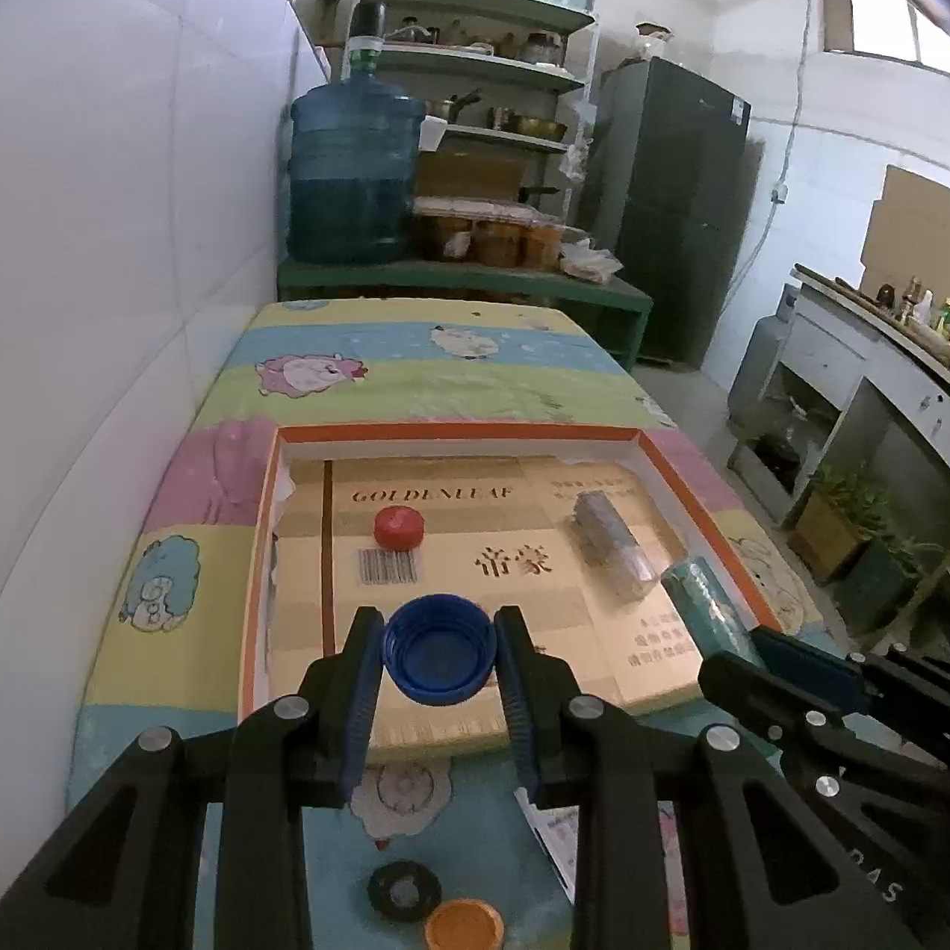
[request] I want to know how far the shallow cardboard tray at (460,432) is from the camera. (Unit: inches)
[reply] Around 13.6 in.
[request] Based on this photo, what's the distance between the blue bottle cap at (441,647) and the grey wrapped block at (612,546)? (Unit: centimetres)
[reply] 18.8 cm or so.
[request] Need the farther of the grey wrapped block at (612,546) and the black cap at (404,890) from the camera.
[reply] The grey wrapped block is the farther one.
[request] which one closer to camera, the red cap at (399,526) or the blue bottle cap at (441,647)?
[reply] Pretty sure it's the blue bottle cap.
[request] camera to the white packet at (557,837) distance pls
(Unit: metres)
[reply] That's 0.153 m.
